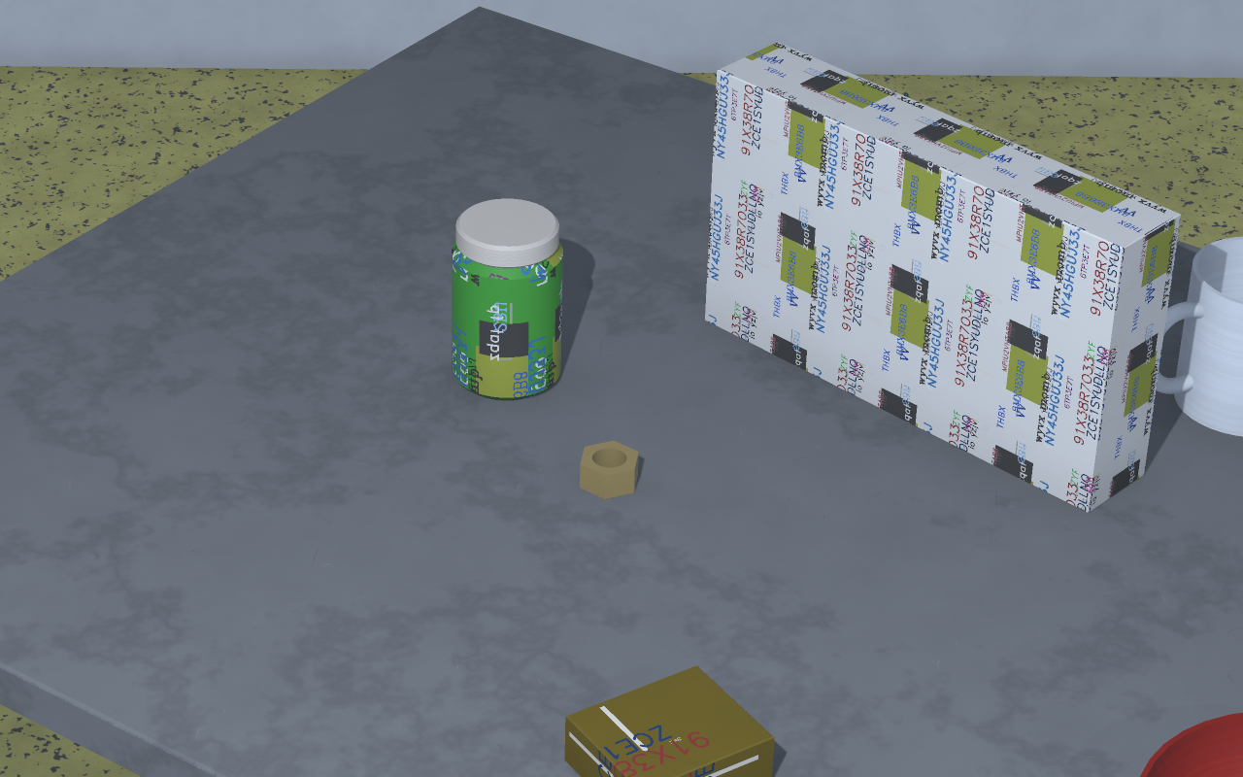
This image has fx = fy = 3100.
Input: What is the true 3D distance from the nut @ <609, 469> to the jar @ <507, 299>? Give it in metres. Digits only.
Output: 0.13
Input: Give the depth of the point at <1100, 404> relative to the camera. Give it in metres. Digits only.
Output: 1.77
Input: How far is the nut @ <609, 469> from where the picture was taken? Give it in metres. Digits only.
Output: 1.80
